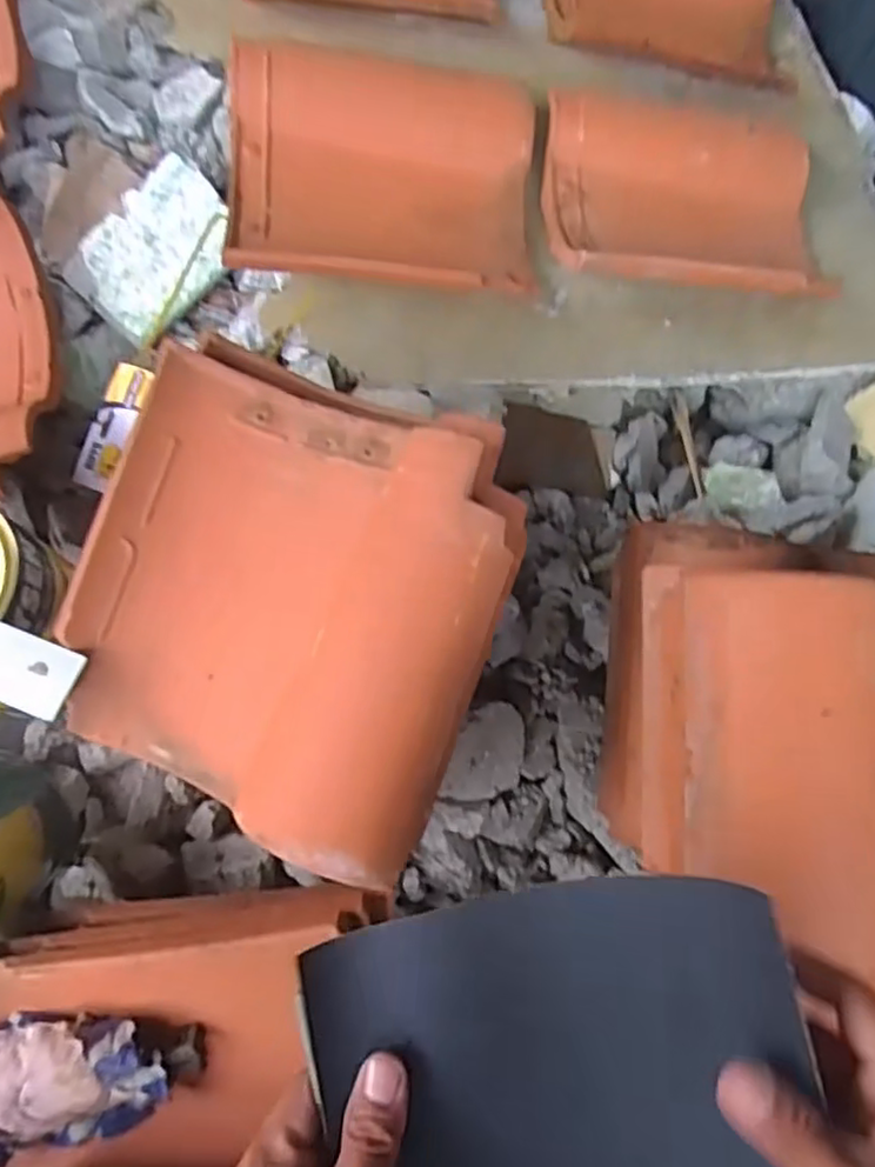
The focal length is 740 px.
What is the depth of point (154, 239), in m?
0.85
